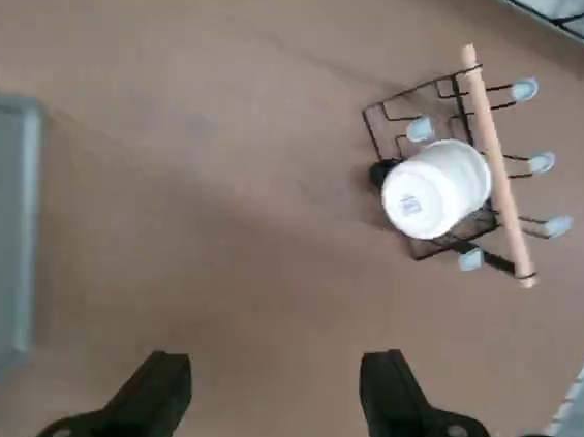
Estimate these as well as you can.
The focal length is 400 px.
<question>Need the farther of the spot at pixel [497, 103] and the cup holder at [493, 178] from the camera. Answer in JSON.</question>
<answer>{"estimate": "spot at pixel [497, 103]"}</answer>
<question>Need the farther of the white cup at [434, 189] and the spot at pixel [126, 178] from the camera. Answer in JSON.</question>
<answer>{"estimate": "spot at pixel [126, 178]"}</answer>
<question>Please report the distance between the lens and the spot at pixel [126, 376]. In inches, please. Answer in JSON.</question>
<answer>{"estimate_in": 22.8}</answer>
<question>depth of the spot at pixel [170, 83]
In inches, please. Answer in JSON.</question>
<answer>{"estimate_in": 20.4}</answer>
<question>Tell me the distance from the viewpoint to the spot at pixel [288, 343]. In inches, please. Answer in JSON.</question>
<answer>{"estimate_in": 23.1}</answer>
